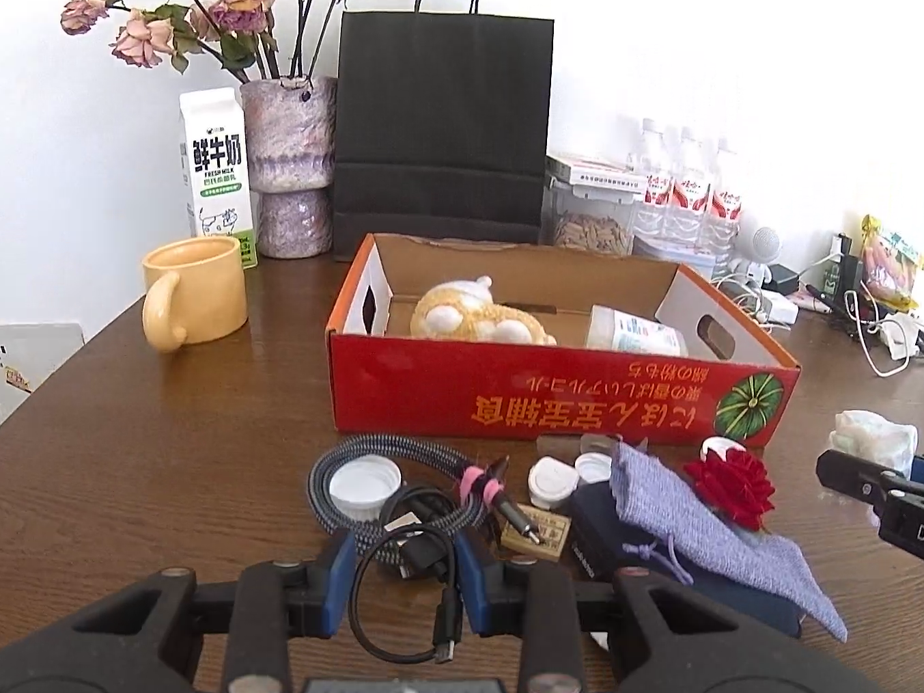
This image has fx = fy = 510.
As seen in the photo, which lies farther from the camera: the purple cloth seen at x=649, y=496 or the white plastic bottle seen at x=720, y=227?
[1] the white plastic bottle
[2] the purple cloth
1
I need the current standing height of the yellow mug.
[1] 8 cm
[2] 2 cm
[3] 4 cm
1
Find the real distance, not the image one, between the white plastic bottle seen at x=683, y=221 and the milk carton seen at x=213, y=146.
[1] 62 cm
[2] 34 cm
1
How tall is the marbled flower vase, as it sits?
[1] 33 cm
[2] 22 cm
2
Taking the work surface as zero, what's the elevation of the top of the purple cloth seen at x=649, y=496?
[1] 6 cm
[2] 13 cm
1
